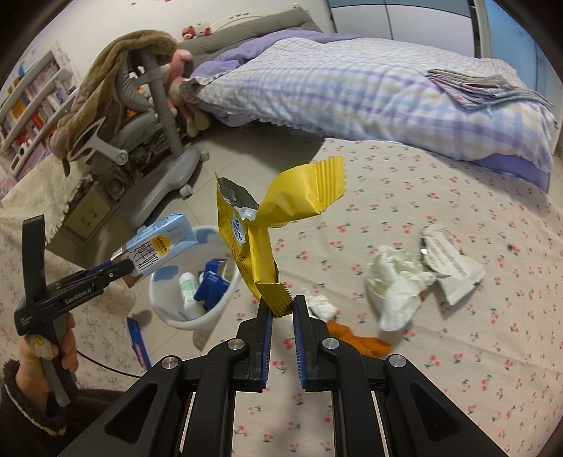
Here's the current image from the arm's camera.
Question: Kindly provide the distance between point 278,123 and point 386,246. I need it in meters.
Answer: approximately 0.654 m

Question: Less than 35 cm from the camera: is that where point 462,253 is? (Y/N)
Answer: Y

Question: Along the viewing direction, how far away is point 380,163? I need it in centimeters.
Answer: approximately 31.7 cm

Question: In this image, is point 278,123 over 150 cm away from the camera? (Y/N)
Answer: N

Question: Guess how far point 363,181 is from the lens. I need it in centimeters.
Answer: approximately 30.8 cm

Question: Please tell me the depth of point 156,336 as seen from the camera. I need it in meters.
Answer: approximately 0.622 m

